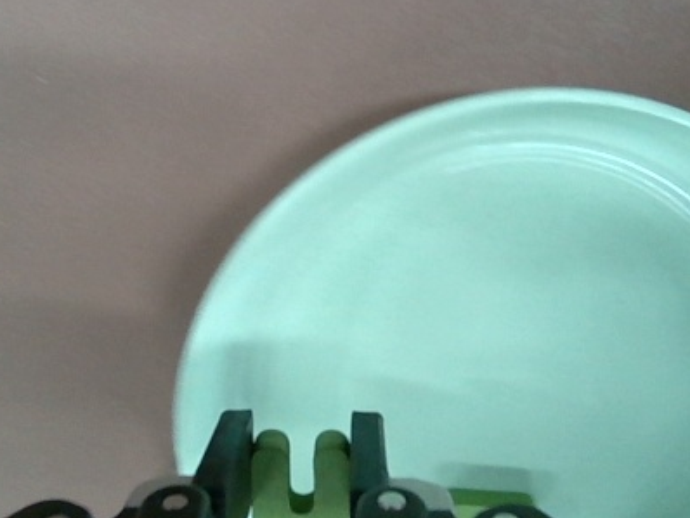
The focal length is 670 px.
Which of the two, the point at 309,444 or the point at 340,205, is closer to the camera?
the point at 340,205

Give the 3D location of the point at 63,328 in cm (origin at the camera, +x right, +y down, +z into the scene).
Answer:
(-8.8, 2.1, 21.0)

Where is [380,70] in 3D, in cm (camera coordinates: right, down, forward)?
(1.0, -5.3, 18.7)

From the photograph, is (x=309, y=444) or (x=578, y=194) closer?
(x=578, y=194)

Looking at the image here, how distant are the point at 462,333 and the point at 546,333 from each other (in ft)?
0.087

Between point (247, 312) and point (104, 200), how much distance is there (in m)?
0.054

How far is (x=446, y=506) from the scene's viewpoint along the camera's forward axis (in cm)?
15.5

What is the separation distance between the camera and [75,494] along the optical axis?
22.9cm

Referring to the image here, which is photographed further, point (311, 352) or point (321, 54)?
point (311, 352)

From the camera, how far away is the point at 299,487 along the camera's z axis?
0.218 metres

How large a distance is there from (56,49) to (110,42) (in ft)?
0.050

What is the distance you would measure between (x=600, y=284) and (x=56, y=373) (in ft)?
0.564

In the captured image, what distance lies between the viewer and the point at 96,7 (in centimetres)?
18.1

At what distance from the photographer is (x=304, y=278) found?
19.8 centimetres

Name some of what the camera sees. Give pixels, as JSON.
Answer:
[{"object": "green U-shaped letter", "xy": [302, 482]}]

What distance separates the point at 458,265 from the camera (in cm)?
20.1

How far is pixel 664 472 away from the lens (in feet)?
0.738

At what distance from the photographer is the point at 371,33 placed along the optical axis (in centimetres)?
18.4
